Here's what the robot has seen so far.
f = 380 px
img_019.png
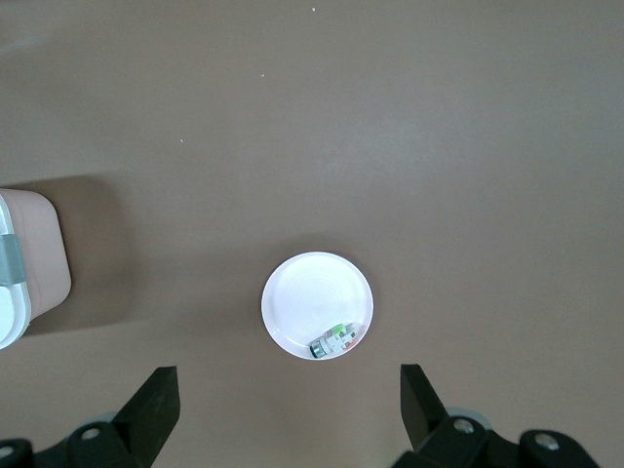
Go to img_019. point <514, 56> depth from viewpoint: 589 mm
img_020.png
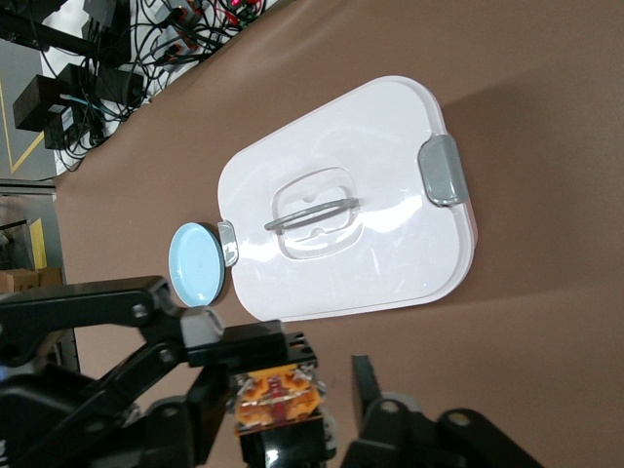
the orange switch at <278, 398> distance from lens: 131 mm
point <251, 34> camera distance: 697 mm
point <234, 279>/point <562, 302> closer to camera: point <562, 302>
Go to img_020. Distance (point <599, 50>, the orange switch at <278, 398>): 486 mm
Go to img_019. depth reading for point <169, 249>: 631 mm
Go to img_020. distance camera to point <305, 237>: 453 mm
